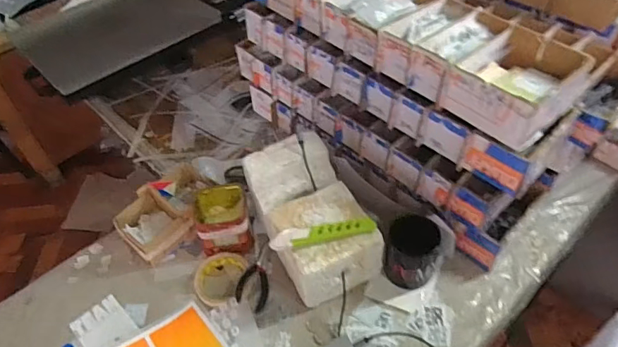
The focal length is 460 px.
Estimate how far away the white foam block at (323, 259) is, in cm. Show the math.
Endpoints: (300, 196), (350, 289)
Physical size ≈ 17.1 cm
Size in the image = √((350 − 300)² + (289 − 196)²) = 106 px
Distance from the camera = focal length × physical size ÷ size in the image = 460 × 17.1 ÷ 106 = 74.2 cm
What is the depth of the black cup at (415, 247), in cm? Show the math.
Endpoints: (412, 214), (412, 289)
Physical size ≈ 11.9 cm
Size in the image = 289 − 214 = 75 px
Distance from the camera = focal length × physical size ÷ size in the image = 460 × 11.9 ÷ 75 = 73.0 cm
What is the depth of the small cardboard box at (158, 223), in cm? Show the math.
Endpoints: (189, 208), (145, 261)
Physical size ≈ 12.4 cm
Size in the image = √((189 − 145)² + (261 − 208)²) = 69 px
Distance from the camera = focal length × physical size ÷ size in the image = 460 × 12.4 ÷ 69 = 82.7 cm
